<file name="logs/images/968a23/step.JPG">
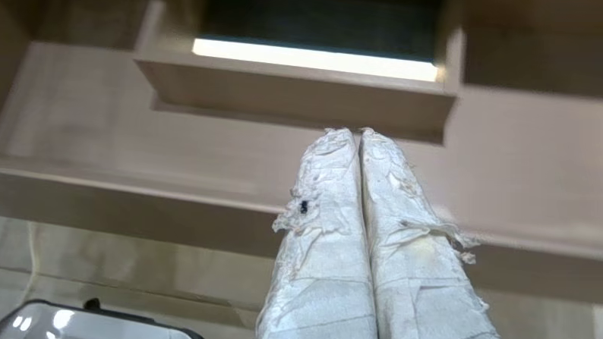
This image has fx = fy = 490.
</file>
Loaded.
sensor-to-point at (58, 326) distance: 60.9 cm
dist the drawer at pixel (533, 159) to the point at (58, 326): 64.1 cm
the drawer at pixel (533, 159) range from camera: 64.0 cm
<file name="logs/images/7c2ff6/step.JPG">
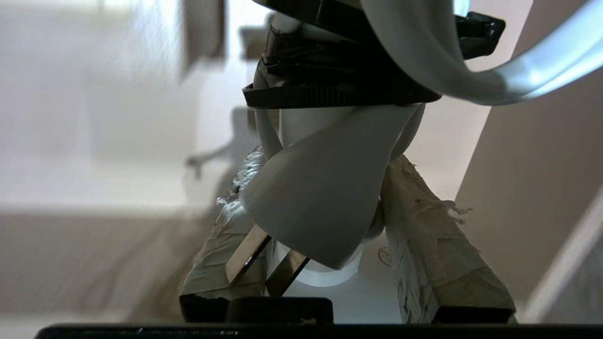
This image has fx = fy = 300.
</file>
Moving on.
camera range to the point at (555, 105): 29.5 cm
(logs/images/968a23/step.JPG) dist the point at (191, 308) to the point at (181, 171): 28.2 cm
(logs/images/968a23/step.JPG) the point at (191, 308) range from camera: 82.4 cm
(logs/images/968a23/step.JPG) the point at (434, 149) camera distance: 65.3 cm
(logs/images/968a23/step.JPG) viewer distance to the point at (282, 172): 65.2 cm
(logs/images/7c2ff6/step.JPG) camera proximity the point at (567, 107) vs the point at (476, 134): The point at (567, 107)
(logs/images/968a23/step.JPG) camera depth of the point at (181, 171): 66.2 cm
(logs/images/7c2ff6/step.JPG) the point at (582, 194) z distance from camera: 27.2 cm
